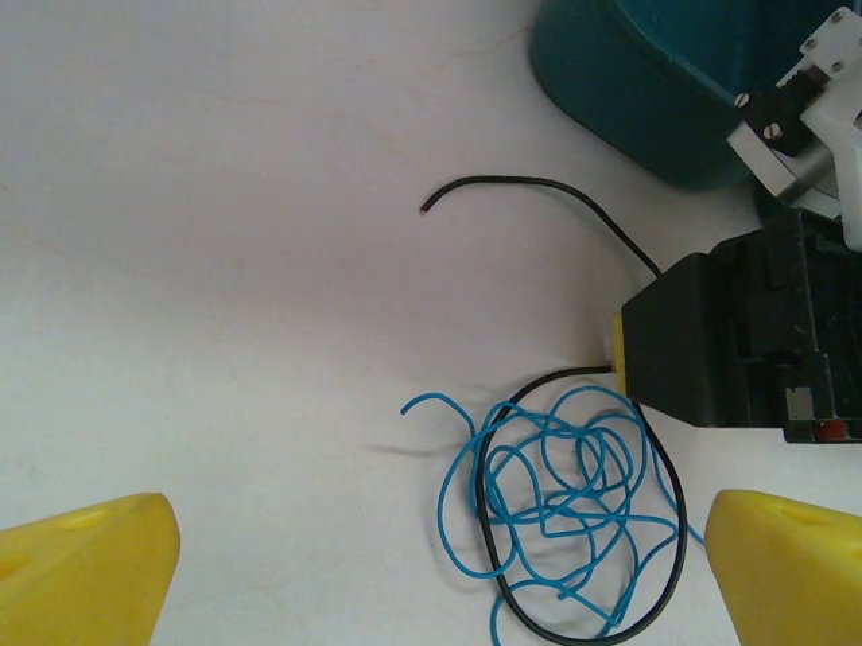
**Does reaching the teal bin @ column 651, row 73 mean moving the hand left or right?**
right

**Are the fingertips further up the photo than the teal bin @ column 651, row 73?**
no

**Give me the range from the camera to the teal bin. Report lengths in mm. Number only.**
220

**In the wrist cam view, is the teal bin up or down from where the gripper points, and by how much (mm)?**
71 up

